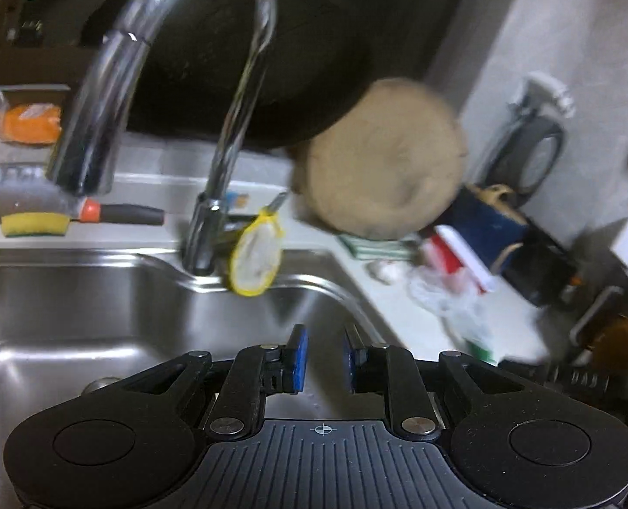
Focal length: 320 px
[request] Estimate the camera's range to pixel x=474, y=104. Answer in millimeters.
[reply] ~655 millimeters
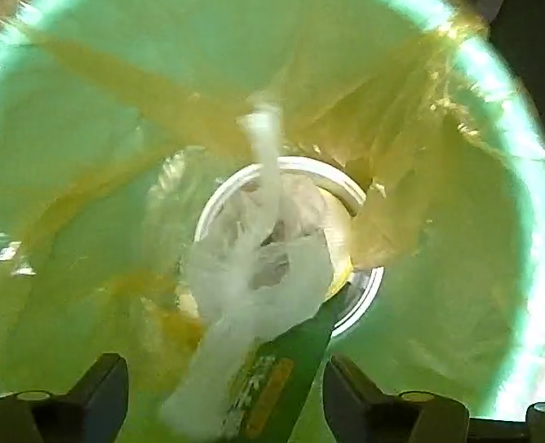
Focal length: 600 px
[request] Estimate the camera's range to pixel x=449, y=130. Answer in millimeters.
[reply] ~275 millimeters
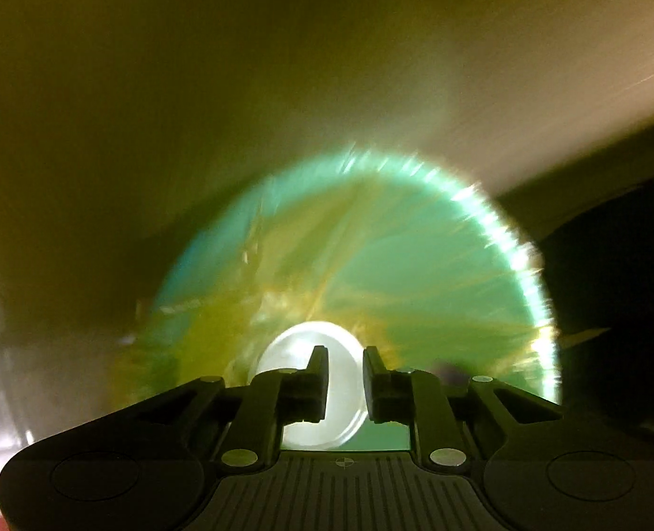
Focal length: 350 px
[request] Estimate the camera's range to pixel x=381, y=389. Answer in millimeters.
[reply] ~105 millimeters
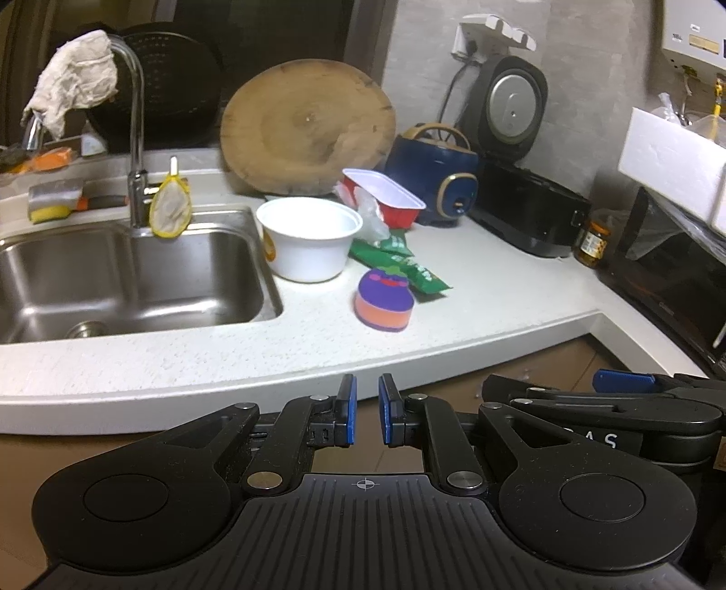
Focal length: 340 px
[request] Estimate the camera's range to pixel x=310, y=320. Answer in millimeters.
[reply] ~390 millimeters
